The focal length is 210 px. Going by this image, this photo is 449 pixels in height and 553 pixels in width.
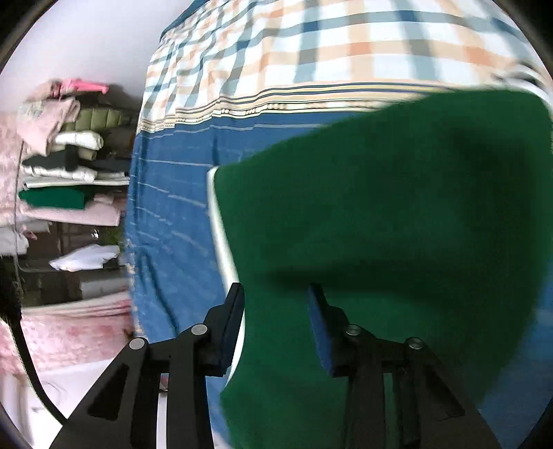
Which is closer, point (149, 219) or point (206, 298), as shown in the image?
point (206, 298)

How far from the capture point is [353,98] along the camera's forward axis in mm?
159

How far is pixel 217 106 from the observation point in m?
0.28

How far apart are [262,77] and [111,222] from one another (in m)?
1.36

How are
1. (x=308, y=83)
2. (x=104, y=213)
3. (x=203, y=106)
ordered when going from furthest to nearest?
(x=104, y=213), (x=203, y=106), (x=308, y=83)

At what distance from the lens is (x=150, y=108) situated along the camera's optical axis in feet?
1.47

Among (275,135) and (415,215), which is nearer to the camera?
(415,215)

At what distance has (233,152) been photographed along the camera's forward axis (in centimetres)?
26.1

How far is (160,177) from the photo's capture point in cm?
40.7

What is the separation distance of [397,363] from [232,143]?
0.934 ft

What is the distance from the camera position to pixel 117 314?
4.506 feet

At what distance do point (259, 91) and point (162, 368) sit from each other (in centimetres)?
29.2

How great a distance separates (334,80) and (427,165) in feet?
0.42

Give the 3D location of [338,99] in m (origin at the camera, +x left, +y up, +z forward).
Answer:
(-0.063, 0.131, 0.168)

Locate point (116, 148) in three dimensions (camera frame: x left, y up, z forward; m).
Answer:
(0.990, 0.543, 0.990)

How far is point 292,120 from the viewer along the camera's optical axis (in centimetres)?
20.2

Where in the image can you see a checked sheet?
(328, 45)

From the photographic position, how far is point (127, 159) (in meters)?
1.05
